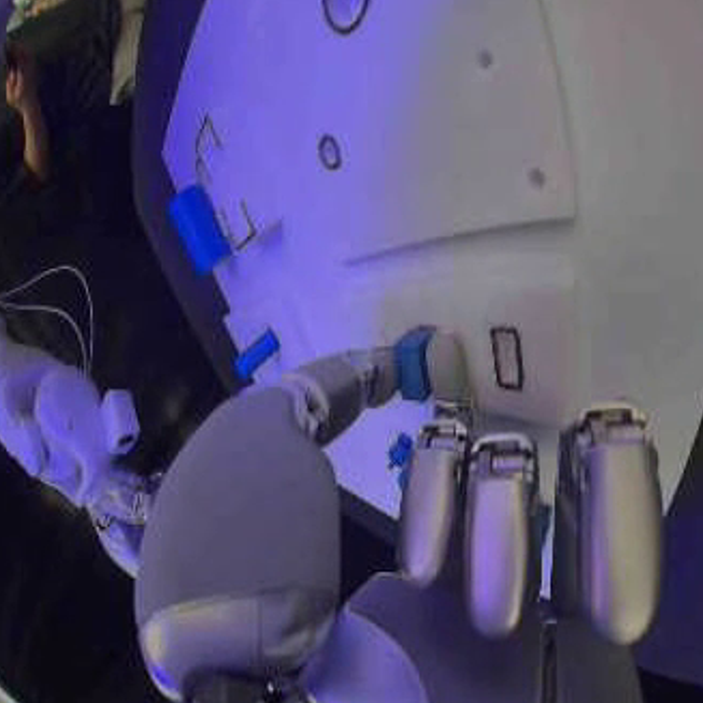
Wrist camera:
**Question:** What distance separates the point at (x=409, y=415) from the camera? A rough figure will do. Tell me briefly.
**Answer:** The point at (x=409, y=415) lies at roughly 7 in from the camera.

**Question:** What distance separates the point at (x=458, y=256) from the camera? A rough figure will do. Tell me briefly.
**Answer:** The point at (x=458, y=256) lies at roughly 4 in from the camera.

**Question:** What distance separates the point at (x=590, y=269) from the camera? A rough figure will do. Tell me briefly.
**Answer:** The point at (x=590, y=269) lies at roughly 3 in from the camera.

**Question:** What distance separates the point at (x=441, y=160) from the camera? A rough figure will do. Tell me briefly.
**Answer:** The point at (x=441, y=160) lies at roughly 3 in from the camera.

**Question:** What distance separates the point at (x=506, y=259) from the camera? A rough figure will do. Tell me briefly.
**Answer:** The point at (x=506, y=259) lies at roughly 4 in from the camera.

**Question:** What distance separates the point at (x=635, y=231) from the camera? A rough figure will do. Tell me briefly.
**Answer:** The point at (x=635, y=231) lies at roughly 2 in from the camera.

